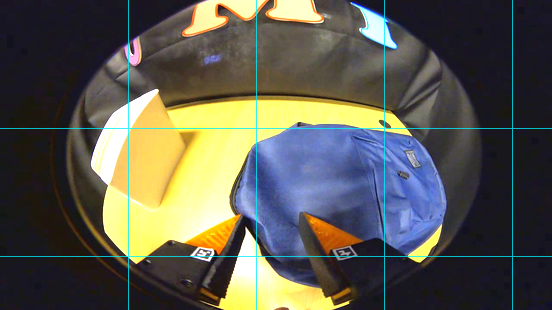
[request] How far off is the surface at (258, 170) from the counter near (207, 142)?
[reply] roughly 17.3 cm
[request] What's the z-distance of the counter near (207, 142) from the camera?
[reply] roughly 27.9 cm
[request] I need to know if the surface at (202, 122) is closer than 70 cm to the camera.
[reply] yes
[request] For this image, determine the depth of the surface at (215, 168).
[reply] roughly 23.4 cm
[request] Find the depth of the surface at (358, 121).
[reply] roughly 36.3 cm
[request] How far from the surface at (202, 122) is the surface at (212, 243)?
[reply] roughly 36.2 cm
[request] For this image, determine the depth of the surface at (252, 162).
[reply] roughly 18.9 cm
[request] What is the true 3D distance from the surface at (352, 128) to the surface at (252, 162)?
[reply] roughly 21.3 cm
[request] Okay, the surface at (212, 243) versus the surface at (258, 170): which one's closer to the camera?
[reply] the surface at (212, 243)
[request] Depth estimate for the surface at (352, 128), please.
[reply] roughly 24.7 cm
